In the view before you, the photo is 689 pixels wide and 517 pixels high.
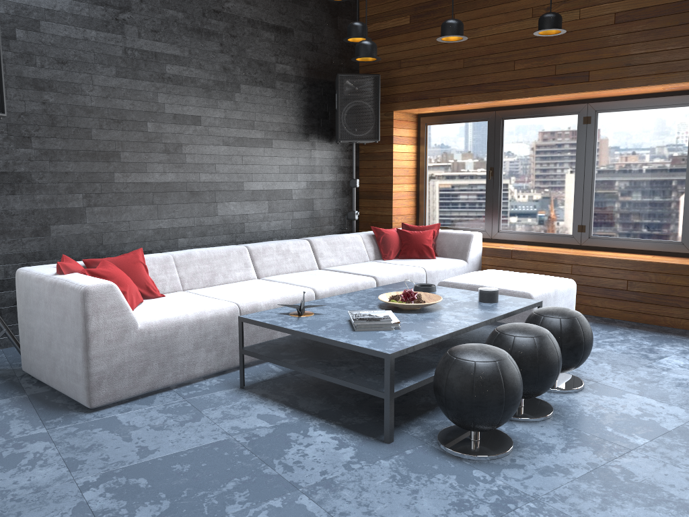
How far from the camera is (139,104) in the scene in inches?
194

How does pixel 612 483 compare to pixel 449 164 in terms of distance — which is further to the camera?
pixel 449 164

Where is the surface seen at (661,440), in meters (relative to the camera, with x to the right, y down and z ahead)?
(1.49, 0.86, 2.80)

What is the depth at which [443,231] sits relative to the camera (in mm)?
6091

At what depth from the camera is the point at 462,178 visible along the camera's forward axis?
6.63 m

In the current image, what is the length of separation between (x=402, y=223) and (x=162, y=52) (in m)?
2.81

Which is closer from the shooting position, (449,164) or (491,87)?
(491,87)

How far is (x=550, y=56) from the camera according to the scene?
5.35 metres

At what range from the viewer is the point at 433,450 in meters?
2.71

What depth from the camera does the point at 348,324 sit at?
10.7ft

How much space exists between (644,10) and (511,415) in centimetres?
385

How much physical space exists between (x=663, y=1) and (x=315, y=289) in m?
3.56

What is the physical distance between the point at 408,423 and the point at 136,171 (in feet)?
10.6

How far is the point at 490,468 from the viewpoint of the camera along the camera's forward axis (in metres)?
2.53

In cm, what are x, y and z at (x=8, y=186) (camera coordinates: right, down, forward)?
(-240, -50, 426)

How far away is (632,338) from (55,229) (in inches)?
176

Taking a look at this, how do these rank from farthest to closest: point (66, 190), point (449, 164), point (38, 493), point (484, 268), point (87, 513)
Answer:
1. point (449, 164)
2. point (484, 268)
3. point (66, 190)
4. point (38, 493)
5. point (87, 513)

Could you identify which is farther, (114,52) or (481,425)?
(114,52)

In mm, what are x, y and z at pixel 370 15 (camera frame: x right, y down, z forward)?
(290, -2709, 6681)

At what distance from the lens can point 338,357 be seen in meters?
3.31

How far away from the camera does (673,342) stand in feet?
14.7

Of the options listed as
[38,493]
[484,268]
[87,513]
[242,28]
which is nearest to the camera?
[87,513]

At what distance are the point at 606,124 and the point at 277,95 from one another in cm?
317
